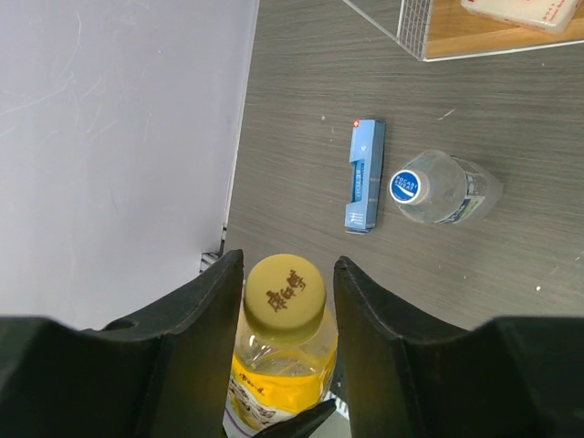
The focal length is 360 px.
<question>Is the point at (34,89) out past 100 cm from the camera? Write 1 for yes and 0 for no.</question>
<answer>0</answer>
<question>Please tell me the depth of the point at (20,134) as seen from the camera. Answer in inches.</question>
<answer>21.8 in.</answer>
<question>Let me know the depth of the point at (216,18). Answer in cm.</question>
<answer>72.6 cm.</answer>
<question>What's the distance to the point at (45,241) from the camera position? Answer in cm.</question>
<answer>62.2 cm.</answer>
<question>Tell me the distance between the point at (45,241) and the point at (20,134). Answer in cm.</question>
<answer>18.5 cm.</answer>
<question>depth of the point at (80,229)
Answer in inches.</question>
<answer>25.9 in.</answer>
